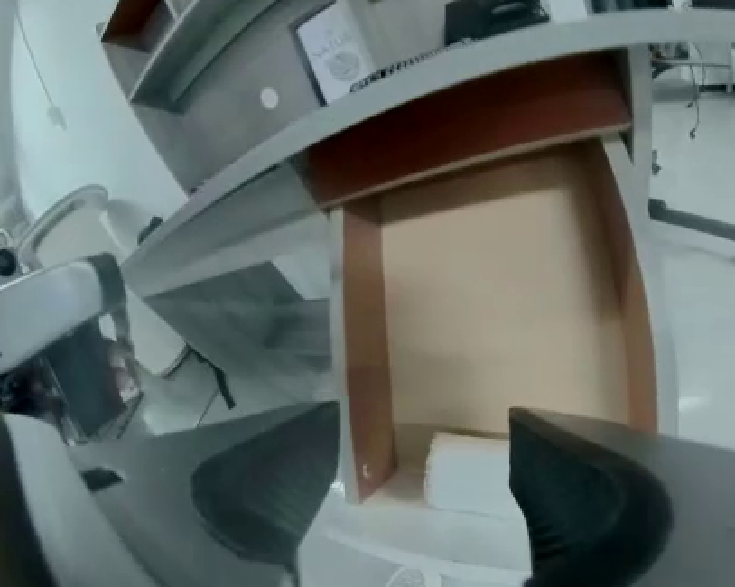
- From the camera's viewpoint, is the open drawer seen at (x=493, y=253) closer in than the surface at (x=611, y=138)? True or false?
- False
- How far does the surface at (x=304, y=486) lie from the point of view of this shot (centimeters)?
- That's 8.1 centimeters.
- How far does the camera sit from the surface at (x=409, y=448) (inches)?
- Its depth is about 7.6 inches.
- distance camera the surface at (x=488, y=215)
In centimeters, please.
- Estimated at 17.8 centimeters.
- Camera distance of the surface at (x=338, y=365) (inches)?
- 6.9 inches or so.
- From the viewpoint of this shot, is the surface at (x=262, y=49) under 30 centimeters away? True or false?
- False
